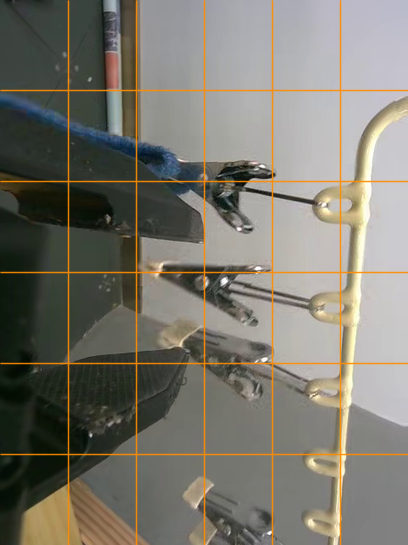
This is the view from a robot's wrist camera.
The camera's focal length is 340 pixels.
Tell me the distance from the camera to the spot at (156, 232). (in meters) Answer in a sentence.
The spot at (156, 232) sits 0.074 m from the camera.
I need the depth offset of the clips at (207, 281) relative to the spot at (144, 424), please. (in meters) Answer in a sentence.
The depth gap between the spot at (144, 424) and the farther clips at (207, 281) is 0.087 m.
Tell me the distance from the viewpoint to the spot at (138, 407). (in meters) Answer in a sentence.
The camera sees the spot at (138, 407) at a depth of 0.072 m.
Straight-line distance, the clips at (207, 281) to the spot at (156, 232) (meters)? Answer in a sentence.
Between the clips at (207, 281) and the spot at (156, 232), the distance is 0.090 m.
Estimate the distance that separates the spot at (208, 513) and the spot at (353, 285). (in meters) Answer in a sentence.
The spot at (208, 513) and the spot at (353, 285) sit about 0.196 m from each other.
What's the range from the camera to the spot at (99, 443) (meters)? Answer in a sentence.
Relative to the camera, the spot at (99, 443) sits at a depth of 0.064 m.
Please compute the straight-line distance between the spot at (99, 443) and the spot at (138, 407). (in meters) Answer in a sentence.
The estimated distance from the spot at (138, 407) to the spot at (99, 443) is 0.011 m.
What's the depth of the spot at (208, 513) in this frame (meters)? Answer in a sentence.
The camera is separated from the spot at (208, 513) by 0.234 m.
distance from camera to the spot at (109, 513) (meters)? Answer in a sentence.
The spot at (109, 513) has a depth from the camera of 0.545 m.
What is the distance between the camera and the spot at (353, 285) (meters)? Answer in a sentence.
The camera is separated from the spot at (353, 285) by 0.148 m.
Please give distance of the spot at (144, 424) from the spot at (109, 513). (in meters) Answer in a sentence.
Measured in 3D, the distance from the spot at (144, 424) to the spot at (109, 513) is 0.610 m.
